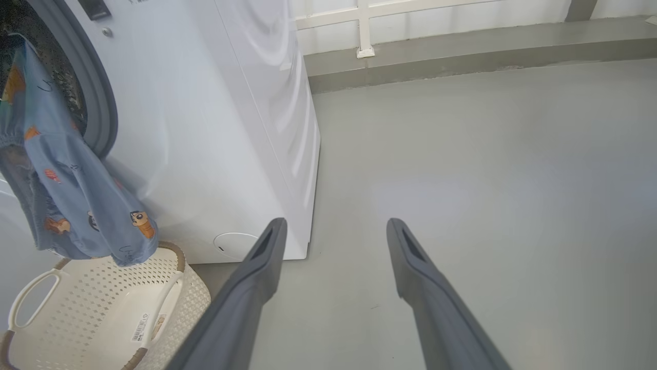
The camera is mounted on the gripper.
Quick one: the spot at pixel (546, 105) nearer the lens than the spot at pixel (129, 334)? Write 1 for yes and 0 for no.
0
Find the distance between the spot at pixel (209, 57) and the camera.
22.3 centimetres
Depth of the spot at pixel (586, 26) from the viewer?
85.3 centimetres
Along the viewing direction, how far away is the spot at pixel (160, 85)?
24.5 centimetres
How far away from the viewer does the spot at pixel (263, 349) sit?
39.2 centimetres
